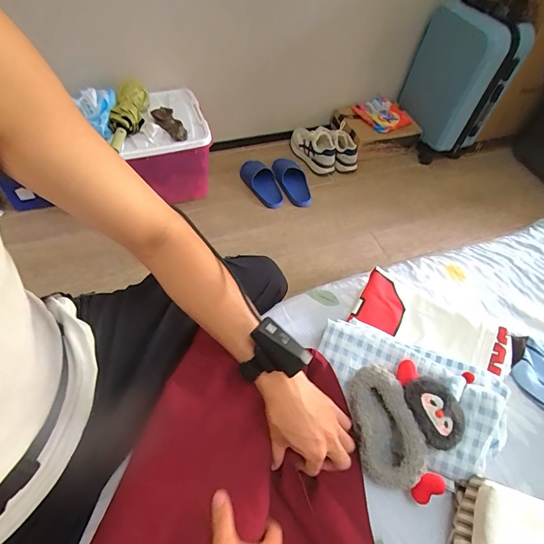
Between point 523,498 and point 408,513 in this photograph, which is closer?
point 523,498

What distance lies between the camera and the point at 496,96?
4.095 ft

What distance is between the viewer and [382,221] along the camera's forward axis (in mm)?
1396

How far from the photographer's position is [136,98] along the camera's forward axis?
45.76 inches

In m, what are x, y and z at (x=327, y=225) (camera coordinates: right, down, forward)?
(0.210, -0.177, 1.382)

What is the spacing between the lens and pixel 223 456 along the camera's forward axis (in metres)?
0.52

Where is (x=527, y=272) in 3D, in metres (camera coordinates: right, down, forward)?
(0.528, 0.002, 0.754)

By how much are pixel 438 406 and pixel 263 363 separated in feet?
0.81

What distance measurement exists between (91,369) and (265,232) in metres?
0.92

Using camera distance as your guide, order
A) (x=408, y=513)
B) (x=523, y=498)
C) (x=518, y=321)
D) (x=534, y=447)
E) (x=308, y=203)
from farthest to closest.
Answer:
(x=308, y=203) → (x=518, y=321) → (x=534, y=447) → (x=408, y=513) → (x=523, y=498)

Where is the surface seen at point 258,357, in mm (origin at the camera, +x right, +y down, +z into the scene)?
(-16, 100, 424)

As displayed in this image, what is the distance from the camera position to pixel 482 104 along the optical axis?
1335 mm

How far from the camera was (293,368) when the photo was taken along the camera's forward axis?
1.345ft

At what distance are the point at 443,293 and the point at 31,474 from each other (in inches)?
27.37

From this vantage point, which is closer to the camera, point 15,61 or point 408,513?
point 15,61

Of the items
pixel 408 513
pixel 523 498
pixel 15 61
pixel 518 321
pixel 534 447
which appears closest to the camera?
pixel 15 61

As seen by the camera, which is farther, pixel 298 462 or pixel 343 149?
pixel 343 149

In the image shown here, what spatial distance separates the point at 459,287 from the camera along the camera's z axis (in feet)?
2.38

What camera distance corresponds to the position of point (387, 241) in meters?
1.37

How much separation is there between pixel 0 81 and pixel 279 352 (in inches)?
13.09

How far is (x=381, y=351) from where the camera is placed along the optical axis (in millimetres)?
555

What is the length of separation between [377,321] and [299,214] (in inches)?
33.89

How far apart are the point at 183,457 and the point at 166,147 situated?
93.7 centimetres
